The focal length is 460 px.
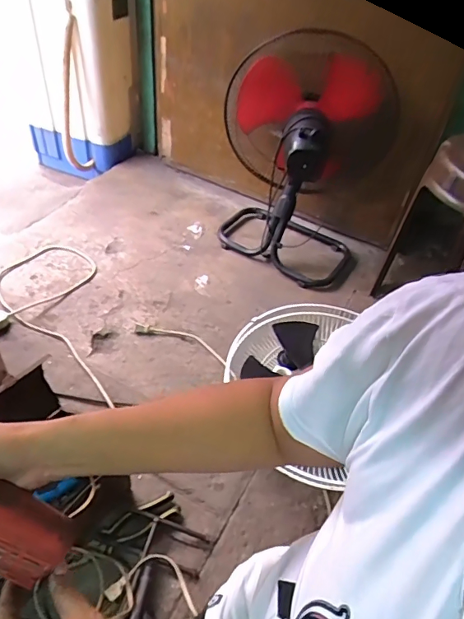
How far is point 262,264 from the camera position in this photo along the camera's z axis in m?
1.352

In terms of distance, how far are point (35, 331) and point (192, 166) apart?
0.816 meters

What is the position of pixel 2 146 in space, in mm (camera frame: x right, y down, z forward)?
(-870, -617, 1748)

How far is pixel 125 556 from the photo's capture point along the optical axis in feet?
2.431

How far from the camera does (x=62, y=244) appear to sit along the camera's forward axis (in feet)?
4.305

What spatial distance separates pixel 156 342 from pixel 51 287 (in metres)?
0.339

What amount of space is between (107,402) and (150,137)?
106.4 centimetres

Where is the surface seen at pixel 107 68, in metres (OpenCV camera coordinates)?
(-0.396, -0.764, 1.463)

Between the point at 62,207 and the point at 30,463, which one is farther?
the point at 62,207

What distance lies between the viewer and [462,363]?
0.213 m

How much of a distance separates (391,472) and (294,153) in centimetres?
92.6

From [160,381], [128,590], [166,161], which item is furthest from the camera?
[166,161]

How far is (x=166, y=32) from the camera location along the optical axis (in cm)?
126.6

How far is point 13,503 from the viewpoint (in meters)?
0.348

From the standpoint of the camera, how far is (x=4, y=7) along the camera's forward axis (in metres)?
1.334

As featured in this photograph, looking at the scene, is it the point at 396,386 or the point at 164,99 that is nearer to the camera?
the point at 396,386

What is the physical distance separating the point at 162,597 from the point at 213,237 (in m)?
0.971

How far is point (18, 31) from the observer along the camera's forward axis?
1369 mm

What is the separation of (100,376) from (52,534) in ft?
2.195

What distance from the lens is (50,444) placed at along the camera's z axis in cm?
36.6

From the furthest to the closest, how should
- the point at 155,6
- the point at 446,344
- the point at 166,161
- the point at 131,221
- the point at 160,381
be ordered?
the point at 166,161 > the point at 131,221 > the point at 155,6 > the point at 160,381 > the point at 446,344

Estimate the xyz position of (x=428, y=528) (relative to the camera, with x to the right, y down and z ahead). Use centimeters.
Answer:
(8.9, 9.9, 20.9)

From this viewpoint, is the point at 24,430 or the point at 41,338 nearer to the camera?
the point at 24,430
